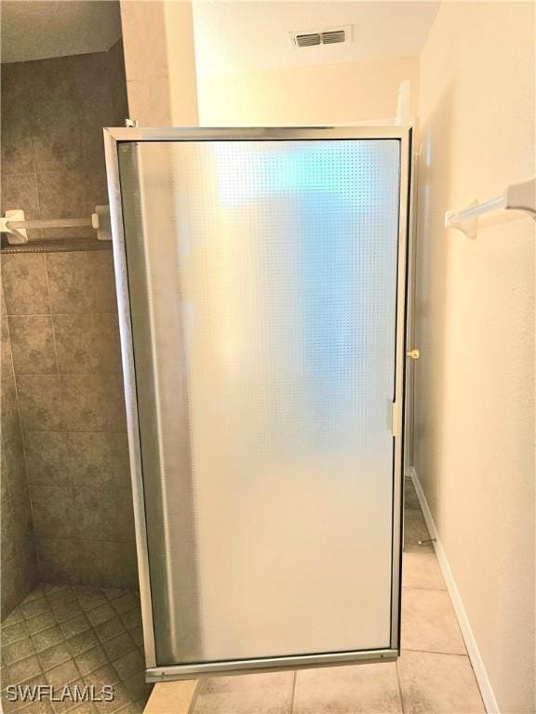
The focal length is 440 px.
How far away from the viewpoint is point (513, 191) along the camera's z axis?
37.8 inches

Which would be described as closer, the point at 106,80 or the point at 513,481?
the point at 513,481

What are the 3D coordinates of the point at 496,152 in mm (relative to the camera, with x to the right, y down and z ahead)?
(700, -629, 1349)

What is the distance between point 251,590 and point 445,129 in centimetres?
208

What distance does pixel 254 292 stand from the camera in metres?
1.29

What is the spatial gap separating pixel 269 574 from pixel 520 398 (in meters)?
0.93

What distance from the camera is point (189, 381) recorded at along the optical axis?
1.33 meters

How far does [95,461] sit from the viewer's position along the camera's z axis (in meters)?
2.17

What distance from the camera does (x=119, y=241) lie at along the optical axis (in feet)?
4.10

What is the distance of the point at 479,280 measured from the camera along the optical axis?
1530 millimetres

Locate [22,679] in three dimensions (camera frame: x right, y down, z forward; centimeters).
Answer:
(-101, 133, 181)

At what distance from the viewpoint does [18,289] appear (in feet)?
6.79

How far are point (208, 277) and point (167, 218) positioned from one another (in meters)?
0.20

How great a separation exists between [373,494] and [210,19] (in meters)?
2.15

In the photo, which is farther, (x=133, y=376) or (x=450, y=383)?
(x=450, y=383)

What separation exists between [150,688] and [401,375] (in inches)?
62.8

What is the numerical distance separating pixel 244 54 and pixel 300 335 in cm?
193

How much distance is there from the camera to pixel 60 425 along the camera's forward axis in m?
2.16

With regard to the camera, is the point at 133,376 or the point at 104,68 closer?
the point at 133,376

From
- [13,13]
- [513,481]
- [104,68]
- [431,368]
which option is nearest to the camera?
[513,481]

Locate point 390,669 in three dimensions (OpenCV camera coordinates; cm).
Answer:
(44, 113, 159)

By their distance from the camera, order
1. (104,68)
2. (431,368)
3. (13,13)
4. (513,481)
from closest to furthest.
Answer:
(513,481), (13,13), (104,68), (431,368)

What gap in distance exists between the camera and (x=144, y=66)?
1.37 m
